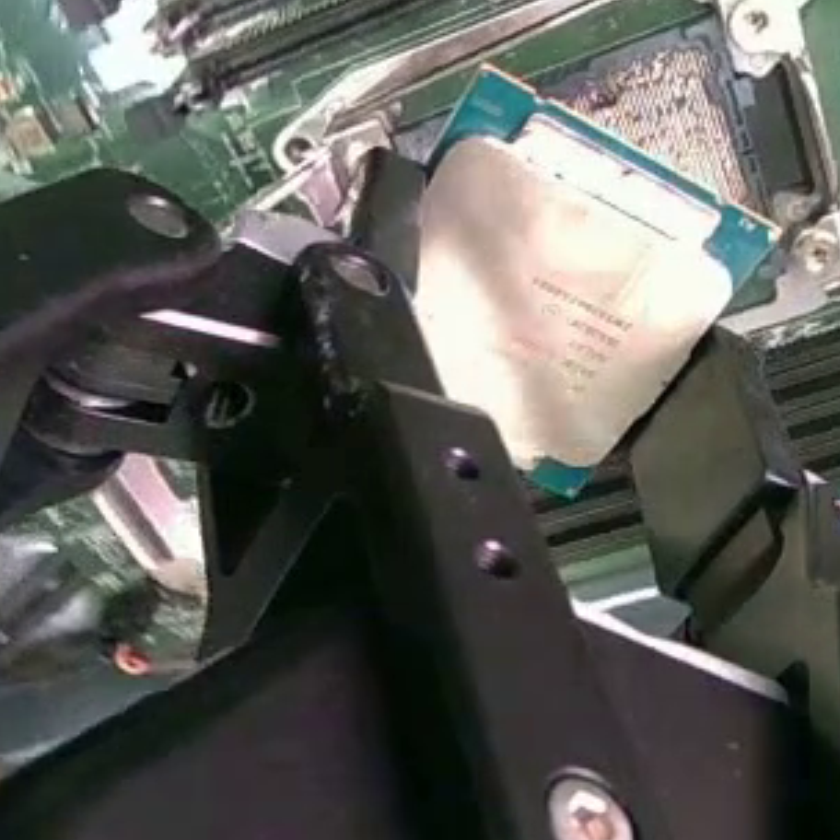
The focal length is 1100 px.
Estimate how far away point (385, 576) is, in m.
0.080
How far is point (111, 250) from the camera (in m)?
0.100
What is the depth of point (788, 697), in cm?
9.8
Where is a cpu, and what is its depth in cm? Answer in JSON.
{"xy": [562, 313], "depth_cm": 15.0}
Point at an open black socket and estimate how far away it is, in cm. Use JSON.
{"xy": [700, 70], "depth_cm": 18.7}
